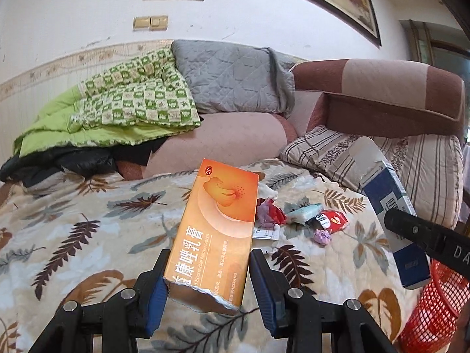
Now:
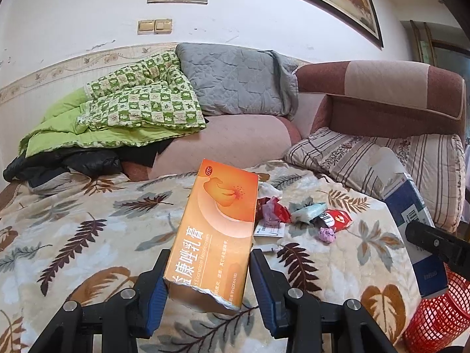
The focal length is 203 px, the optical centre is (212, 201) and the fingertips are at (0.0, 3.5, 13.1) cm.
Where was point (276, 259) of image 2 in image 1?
[271, 261]
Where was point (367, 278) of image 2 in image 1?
[362, 282]
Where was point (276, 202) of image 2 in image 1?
[271, 204]
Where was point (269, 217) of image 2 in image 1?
[264, 219]
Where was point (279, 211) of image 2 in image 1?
[274, 213]
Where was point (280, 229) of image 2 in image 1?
[275, 231]
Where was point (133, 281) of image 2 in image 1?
[127, 284]
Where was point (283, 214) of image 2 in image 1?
[278, 215]
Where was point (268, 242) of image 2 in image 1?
[263, 244]
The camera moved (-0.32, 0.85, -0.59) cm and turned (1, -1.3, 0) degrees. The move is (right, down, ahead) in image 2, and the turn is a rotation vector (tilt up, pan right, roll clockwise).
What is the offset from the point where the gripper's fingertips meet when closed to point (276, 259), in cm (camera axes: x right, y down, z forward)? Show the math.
In image 1: (271, 261)
Lens distortion: small
With the camera's turn undone = (271, 261) rotated by (-1, 1.3, 0) degrees = (276, 265)
Parallax in y = 265 − 259 = 6 px, too small to triangulate
Depth ≈ 29.7 cm
Right of the camera ≈ 10.1 cm
Down from the camera ≈ 9.0 cm
Offset = (right, down, depth) − fingertips = (10.1, 9.0, 29.7) − (0.0, 3.5, 13.1) = (10.1, 5.5, 16.6) cm
Is that point where the fingertips would close? no
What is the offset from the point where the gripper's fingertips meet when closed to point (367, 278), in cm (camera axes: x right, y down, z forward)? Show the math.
In image 1: (362, 282)
Lens distortion: large, but it has little effect on this depth
With the camera's turn undone = (362, 282) rotated by (-1, 1.3, 0) degrees = (370, 288)
Parallax in y = 288 − 278 = 10 px
Pixels from centre = 288 − 201 = 87 px
Depth = (focal length × move down − pixels from centre × move ahead) ÷ parallax = (203 × 0.85 − 87 × (-0.59)) ÷ 10 = (172.55 − (-51.33)) ÷ 10 = 223.88 ÷ 10 = 22.4 cm
Right of the camera ≈ 23.6 cm
Down from the camera ≈ 11.7 cm
Offset = (right, down, depth) − fingertips = (23.6, 11.7, 22.4) − (0.0, 3.5, 13.1) = (23.6, 8.2, 9.3) cm
Is that point where the fingertips would close? no
